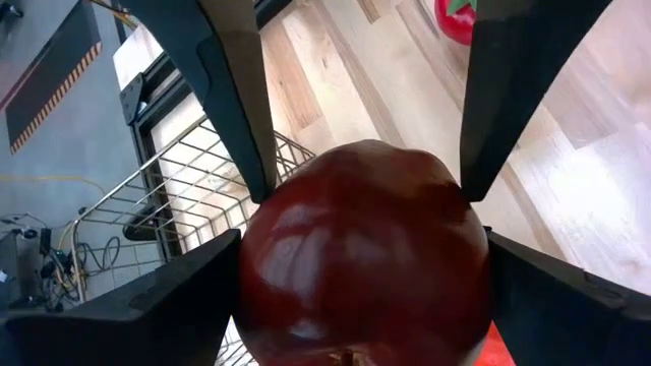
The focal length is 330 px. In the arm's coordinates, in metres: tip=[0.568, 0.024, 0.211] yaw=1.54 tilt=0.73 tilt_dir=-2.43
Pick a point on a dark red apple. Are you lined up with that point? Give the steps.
Dark red apple: at (364, 286)
Spot straight below the gripper: (358, 243)
Error right in the image ≈ 0.018 m
Error up in the image ≈ -0.008 m
Image right, in the arm's axes = (cos(yaw), sin(yaw)) = (cos(1.54), sin(1.54)) = (0.031, 1.000)
Image up, in the arm's axes = (-sin(yaw), cos(yaw)) = (-1.000, 0.031)
Move = error right · image right + error up · image up = 0.018 · (0.031, 1.000) + (-0.008) · (-1.000, 0.031) = (0.009, 0.018) m
Goal = tip + move = (0.568, 0.024) + (0.009, 0.018) = (0.577, 0.042) m
Length of the move = √(0.009² + 0.018²) = 0.02012 m
Lined up (within 0.02 m)? 0.02012 ≥ 0.02, so no
